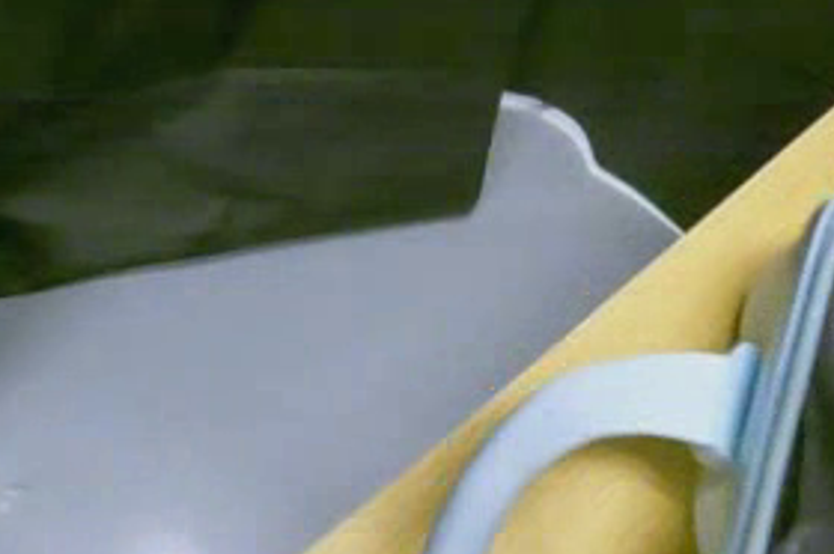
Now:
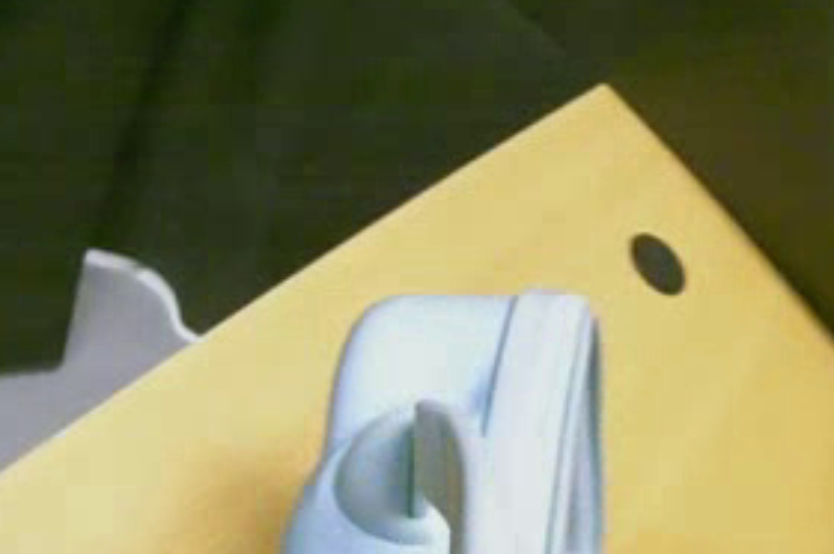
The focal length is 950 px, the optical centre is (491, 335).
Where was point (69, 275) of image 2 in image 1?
[485, 116]
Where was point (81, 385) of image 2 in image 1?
[501, 234]
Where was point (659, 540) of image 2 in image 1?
out of view
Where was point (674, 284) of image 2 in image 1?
out of view
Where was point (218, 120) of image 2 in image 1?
out of view
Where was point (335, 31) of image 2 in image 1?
out of view
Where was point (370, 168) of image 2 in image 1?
out of view
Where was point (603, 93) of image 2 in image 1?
out of view
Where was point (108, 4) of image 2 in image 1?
out of view
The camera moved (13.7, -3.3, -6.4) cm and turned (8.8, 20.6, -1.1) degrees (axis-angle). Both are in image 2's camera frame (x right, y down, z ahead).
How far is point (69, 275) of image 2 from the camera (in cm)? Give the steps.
In image 1: (485, 116)
Lens distortion: too large to triangulate
Estimated depth ≈ 104.5 cm
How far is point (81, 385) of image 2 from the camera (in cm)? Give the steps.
In image 1: (501, 234)
Lens distortion: too large to triangulate
Estimated depth ≈ 110.8 cm
